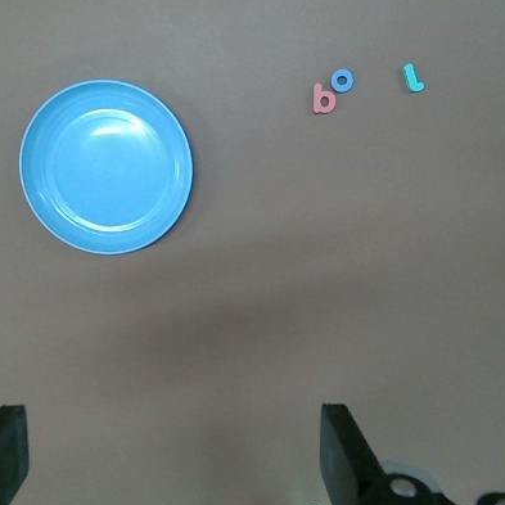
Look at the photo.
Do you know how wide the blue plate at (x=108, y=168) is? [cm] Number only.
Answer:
20
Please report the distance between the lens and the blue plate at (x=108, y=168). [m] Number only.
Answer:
0.58
